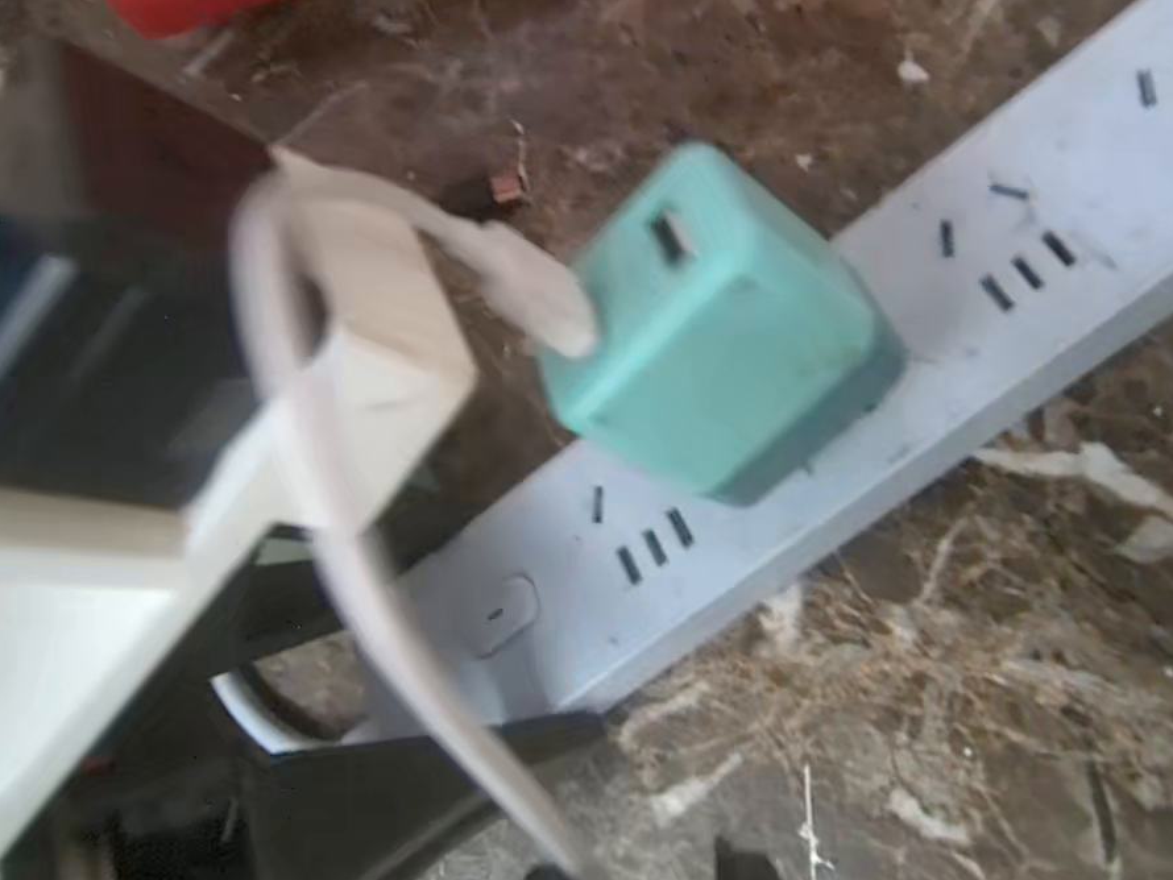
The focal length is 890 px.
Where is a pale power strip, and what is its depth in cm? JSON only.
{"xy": [1149, 164], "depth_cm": 15.8}
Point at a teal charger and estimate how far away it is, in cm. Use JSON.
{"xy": [712, 328], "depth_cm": 12.7}
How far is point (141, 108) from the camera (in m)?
0.082
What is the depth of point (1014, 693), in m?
0.177
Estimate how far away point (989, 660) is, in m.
0.180
